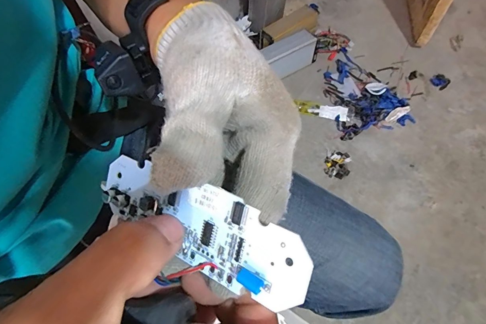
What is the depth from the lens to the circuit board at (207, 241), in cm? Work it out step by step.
Edges: (109, 168), (307, 288)
Actual size across the line of sight ≈ 10.1 cm
Size in the image = √((307 − 109)² + (288 − 168)²) = 232 px
Focal length ≈ 320 px
Distance = focal length × actual size ÷ size in the image = 320 × 10.1 ÷ 232 = 13.9 cm
